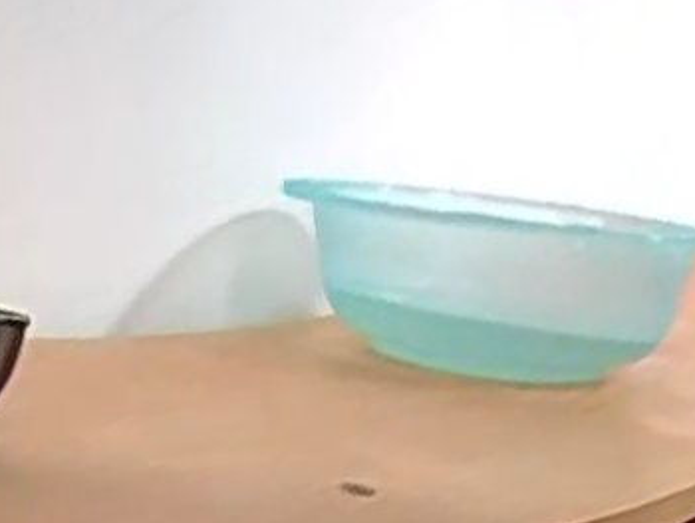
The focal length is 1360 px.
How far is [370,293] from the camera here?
57.6 centimetres

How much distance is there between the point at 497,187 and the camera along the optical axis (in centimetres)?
69.7

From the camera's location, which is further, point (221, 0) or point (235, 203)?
point (235, 203)

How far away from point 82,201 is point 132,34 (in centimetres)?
8.3

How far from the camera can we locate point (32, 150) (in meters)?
0.47

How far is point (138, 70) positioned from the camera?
18.90 inches

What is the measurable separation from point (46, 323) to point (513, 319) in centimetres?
19.1

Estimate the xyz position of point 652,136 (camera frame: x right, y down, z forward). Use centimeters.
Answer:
(16.5, -6.8, 74.8)

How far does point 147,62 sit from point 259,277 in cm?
22.8

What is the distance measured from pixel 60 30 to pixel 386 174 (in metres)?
0.26

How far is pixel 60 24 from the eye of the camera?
1.368 ft

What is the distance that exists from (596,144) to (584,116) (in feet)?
0.08

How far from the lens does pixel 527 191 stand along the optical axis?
0.71 metres

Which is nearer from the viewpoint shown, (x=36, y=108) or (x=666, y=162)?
(x=36, y=108)

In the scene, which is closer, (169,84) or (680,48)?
(169,84)

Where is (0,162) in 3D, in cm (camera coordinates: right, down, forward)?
(-12.0, -3.4, 46.4)

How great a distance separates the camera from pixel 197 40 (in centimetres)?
49.4

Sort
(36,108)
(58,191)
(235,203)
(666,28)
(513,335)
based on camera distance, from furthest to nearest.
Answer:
(666,28)
(235,203)
(513,335)
(58,191)
(36,108)

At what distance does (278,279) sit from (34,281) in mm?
191

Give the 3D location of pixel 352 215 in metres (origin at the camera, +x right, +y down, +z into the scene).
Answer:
(0.002, -0.018, 0.549)

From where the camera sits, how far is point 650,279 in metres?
0.57

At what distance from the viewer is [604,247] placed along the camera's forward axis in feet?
1.82

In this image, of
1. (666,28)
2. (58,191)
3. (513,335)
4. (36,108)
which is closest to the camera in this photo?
(36,108)
